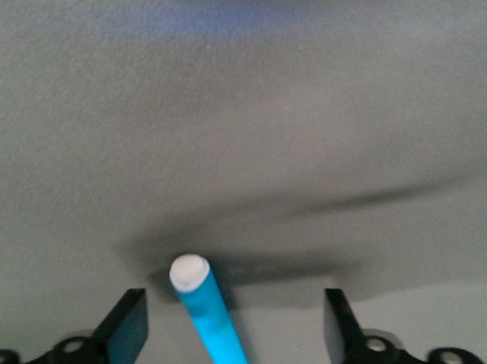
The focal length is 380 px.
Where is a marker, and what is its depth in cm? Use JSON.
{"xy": [212, 323], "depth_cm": 15.0}
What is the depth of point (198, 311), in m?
0.14
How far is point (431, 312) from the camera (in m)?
0.17
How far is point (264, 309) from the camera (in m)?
0.17
